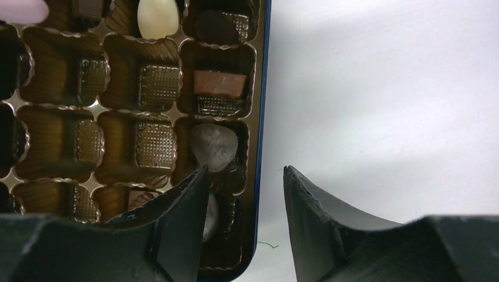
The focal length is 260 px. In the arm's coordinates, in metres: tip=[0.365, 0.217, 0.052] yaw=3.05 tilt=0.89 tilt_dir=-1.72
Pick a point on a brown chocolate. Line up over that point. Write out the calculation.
Brown chocolate: pixel (220, 84)
Going straight down, the gripper lands at: (245, 170)
Gap right in the picture ≈ -0.015 m
Gap up in the picture ≈ 0.054 m
Picture right, in the arm's axes = (cos(yaw), sin(yaw)) = (cos(3.05), sin(3.05)) = (-0.996, 0.091)
Picture up, in the arm's axes = (-sin(yaw), cos(yaw)) = (-0.091, -0.996)
Move = gap right × picture right + gap up × picture up = -0.015 × (-0.996, 0.091) + 0.054 × (-0.091, -0.996) = (0.010, -0.055) m
Goal = tip + move = (0.365, 0.217) + (0.010, -0.055) = (0.375, 0.162) m
Length of the move = √(0.010² + (-0.055)²) = 0.056 m
Lined up already (within 0.02 m)? 0.056 ≥ 0.02, so no
